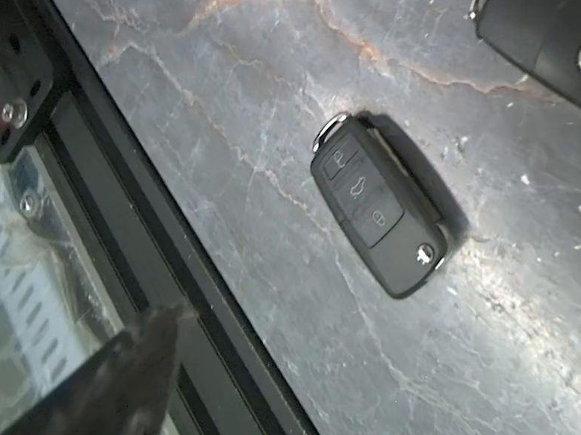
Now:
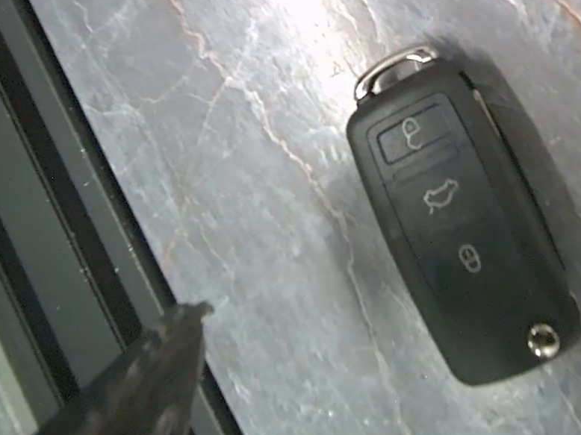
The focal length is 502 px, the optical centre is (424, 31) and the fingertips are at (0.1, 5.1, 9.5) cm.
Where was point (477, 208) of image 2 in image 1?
[376, 188]
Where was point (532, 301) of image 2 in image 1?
[416, 233]
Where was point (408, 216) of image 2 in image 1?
[345, 205]
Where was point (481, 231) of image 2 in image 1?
[378, 198]
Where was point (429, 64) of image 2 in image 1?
[345, 120]
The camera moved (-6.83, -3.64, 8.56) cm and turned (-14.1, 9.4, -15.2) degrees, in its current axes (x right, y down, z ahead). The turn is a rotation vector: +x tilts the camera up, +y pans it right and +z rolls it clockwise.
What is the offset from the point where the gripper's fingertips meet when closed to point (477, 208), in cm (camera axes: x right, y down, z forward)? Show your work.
Same point in image 1: (376, 188)
Lens distortion: small
With the camera's turn undone = (376, 188) rotated by (14.1, -9.4, 15.2) degrees = (272, 35)
Shift in x = 272 - 477 = -205 px
Pixels from centre = 272 - 424 = -152 px
Depth = (focal length × move right - pixels from centre × move ahead) / shift = (502 × (-6.83) - (-152) × 8.56) / (-205) = (-3428.66 - (-1301.12)) / (-205) = -2127.54 / (-205) = 10.4 cm
Right of the camera ≈ 1.1 cm
Down from the camera ≈ 3.4 cm
Offset = (right, down, depth) - fingertips = (1.1, 3.4, 10.4) - (0.1, 5.1, 9.5) = (1.0, -1.7, 0.9) cm
Between the fingers? no
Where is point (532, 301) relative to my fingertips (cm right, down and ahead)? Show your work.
Same point in image 1: (416, 233)
Lens distortion: small
With the camera's turn undone = (416, 233) rotated by (14.1, -9.4, 15.2) degrees = (301, 85)
Shift in x = 301 - 532 = -231 px
Pixels from centre = 301 - 424 = -123 px
Depth = (focal length × move right - pixels from centre × move ahead) / shift = (502 × (-6.83) - (-123) × 8.56) / (-231) = (-3428.66 - (-1052.88)) / (-231) = -2375.78 / (-231) = 10.3 cm
Right of the camera ≈ 2.2 cm
Down from the camera ≈ 5.2 cm
Offset = (right, down, depth) - fingertips = (2.2, 5.2, 10.3) - (0.1, 5.1, 9.5) = (2.1, 0.1, 0.8) cm
Between the fingers? maybe
